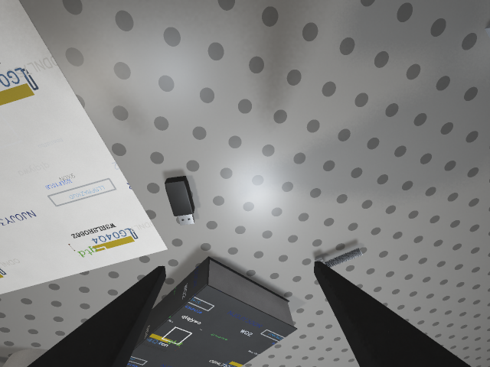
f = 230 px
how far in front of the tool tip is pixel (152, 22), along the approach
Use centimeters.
5.3 cm.
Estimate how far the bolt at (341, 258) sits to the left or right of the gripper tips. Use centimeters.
10.3 cm right.
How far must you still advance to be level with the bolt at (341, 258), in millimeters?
96 mm.
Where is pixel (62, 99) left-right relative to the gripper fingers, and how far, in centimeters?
11.5 cm left.
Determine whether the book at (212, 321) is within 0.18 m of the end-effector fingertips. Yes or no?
Yes.
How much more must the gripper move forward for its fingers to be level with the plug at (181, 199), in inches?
2.8 in.
